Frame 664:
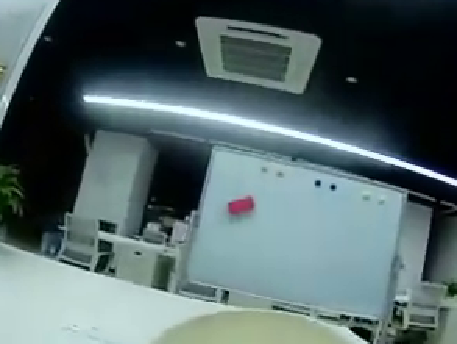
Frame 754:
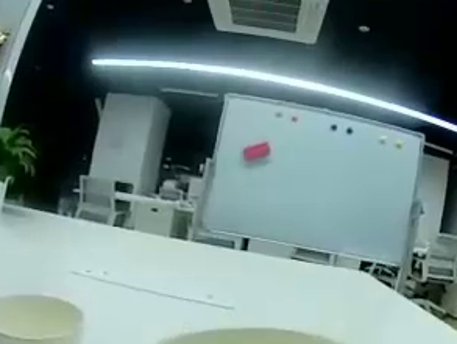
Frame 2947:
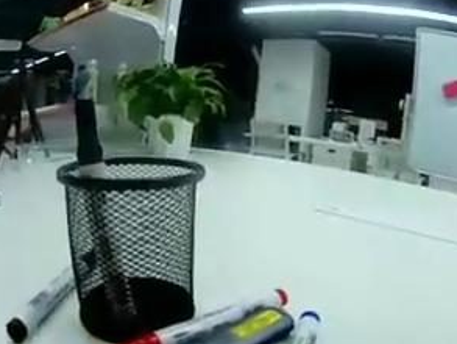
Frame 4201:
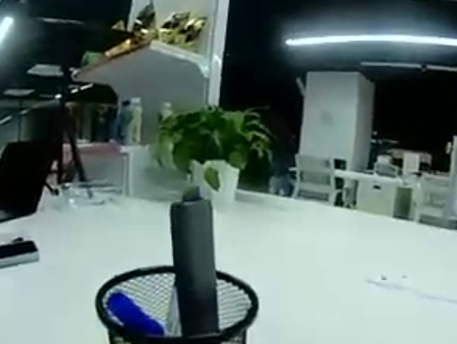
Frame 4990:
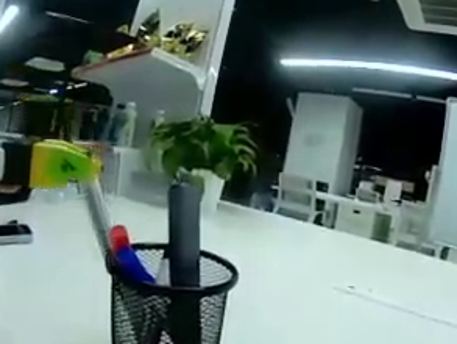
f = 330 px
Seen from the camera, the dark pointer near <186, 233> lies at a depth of 0.2 m.
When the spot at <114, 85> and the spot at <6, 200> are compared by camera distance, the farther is the spot at <114, 85>.
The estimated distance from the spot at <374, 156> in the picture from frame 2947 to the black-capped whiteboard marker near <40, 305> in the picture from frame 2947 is 3.4 m.
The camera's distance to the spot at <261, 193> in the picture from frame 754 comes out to 1.3 m.
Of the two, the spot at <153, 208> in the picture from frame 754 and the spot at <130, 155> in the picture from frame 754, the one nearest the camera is the spot at <153, 208> in the picture from frame 754.
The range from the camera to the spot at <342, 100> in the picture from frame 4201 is 5.1 m.
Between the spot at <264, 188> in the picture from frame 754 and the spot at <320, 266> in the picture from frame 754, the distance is 0.4 m.
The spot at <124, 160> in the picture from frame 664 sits 5.7 m from the camera.
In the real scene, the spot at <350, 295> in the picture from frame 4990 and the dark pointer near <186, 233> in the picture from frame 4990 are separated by 0.4 m, point to point.
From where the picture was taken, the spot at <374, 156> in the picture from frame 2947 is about 3.1 m away.
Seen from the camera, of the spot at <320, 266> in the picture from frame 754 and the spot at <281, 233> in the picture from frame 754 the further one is the spot at <281, 233> in the picture from frame 754.
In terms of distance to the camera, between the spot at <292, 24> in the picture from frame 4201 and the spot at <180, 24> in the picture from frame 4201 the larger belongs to the spot at <292, 24> in the picture from frame 4201.
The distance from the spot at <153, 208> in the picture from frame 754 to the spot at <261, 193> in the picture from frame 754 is 2.1 m.
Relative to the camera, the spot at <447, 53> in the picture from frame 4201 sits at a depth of 3.8 m.
